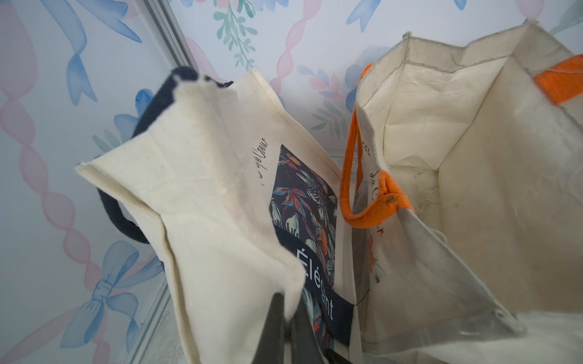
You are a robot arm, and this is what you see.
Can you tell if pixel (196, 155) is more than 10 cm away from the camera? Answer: no
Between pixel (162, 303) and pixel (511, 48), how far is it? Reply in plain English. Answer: I get 65.3 cm.
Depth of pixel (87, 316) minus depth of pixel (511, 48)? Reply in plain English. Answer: Looks like 6.6 cm.
